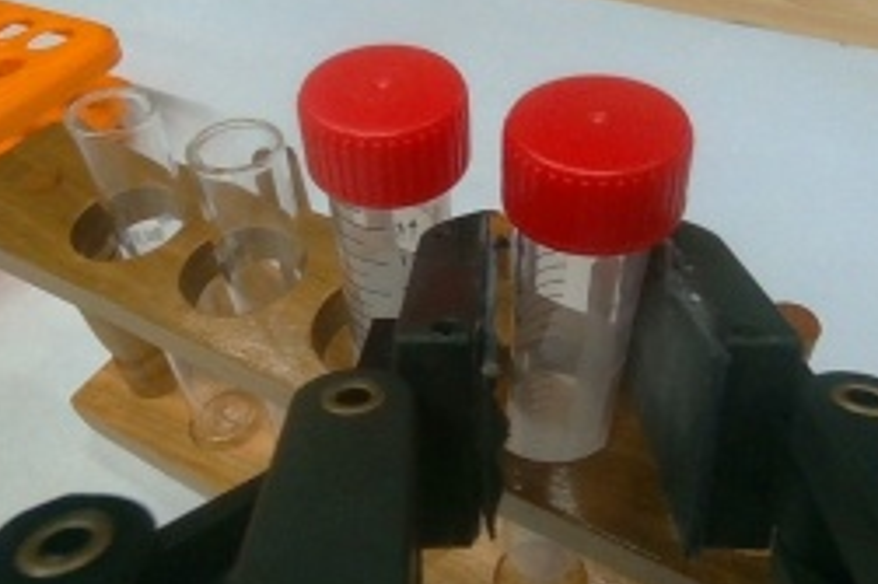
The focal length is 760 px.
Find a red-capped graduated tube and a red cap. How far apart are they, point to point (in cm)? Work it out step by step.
Red-capped graduated tube: at (599, 138), depth ~ 7.0 cm
Red cap: at (383, 96), depth ~ 9.0 cm
Gap in the image plane ~ 2.4 cm
Depth gap = 9.0 - 7.0 = 2.0 cm
Straight-line distance = sqrt(gap in the image plane**2 + depth gap**2) = sqrt(2.4**2 + 2.0**2) = 3.1 cm
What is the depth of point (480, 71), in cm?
33.4
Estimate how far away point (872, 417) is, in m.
0.07
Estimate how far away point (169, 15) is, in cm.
39.1
